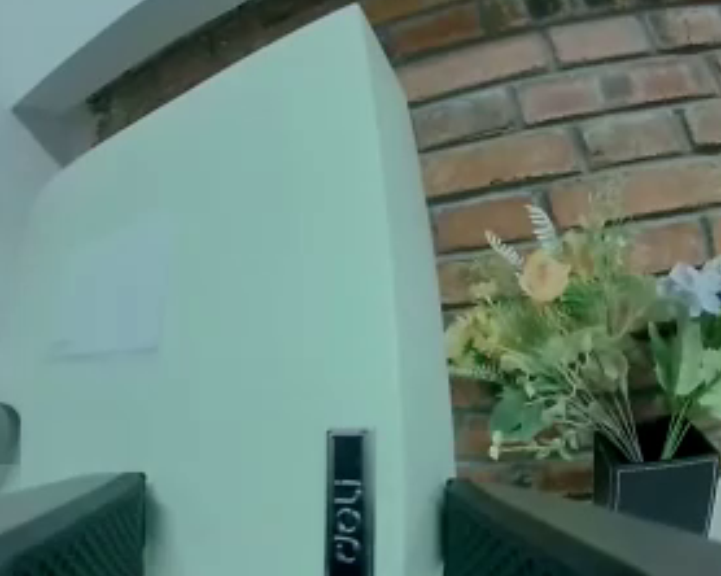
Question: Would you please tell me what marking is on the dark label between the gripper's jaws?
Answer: It has the word "deli" in light, sideways lettering.

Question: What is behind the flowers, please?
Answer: A reddish-brown brick wall

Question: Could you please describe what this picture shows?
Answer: A gripper's two dark jaws are in front of a pale, boxy object with a dark label, with flowers in a black container to the right and bricks behind.

Question: Answer this for the image: the spot at pixel (42, 151) closer to the camera than the black label at (348, 522)?
Answer: No

